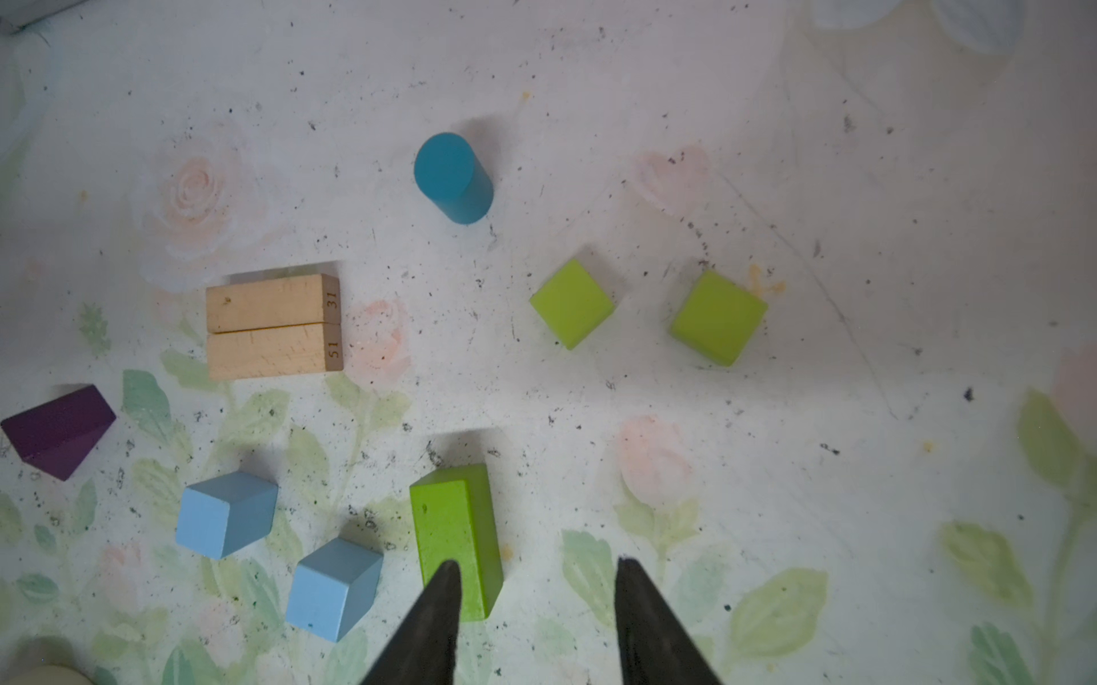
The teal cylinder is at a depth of 6.9 inches.
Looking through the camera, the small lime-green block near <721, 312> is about 6.7 inches away.
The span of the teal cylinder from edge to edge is 1.1 inches.
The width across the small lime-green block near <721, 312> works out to 1.2 inches.
